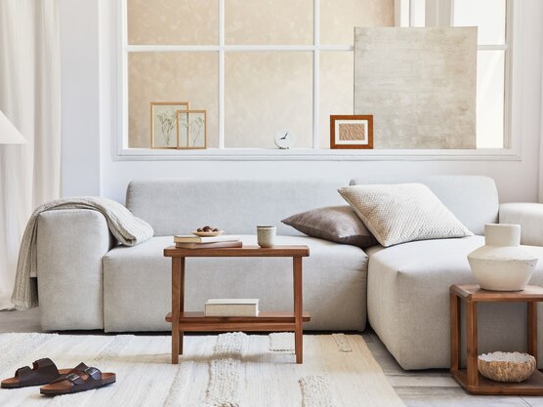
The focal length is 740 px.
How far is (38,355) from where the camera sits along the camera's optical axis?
2.92m

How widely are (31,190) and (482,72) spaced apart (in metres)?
3.09

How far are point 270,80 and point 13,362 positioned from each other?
4.70 metres

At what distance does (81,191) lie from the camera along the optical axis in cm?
432

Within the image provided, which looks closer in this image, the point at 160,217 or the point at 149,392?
the point at 149,392

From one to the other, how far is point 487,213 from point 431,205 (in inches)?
24.3

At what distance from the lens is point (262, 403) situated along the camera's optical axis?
2310 millimetres

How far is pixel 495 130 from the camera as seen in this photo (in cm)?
544

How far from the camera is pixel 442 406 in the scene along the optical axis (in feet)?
7.58

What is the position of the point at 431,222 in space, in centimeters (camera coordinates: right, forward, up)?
(76, 352, -9)

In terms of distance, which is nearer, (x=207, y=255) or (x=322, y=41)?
(x=207, y=255)

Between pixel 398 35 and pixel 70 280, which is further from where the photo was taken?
pixel 398 35

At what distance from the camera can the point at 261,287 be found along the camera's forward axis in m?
3.40

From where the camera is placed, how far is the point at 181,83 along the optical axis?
7.03m

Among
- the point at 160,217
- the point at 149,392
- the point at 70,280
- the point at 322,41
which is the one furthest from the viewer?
the point at 322,41

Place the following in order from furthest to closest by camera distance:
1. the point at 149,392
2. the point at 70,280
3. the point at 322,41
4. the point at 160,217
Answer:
1. the point at 322,41
2. the point at 160,217
3. the point at 70,280
4. the point at 149,392

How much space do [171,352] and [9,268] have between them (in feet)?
6.61

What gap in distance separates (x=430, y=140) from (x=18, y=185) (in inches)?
100

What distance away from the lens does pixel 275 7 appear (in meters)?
7.07

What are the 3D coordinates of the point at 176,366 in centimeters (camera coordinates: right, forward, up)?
(-36, 276, -61)

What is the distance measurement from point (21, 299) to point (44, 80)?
1.71 metres

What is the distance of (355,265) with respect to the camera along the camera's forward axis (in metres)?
3.38

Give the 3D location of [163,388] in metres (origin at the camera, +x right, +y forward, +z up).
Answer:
(-0.36, 2.47, -0.62)
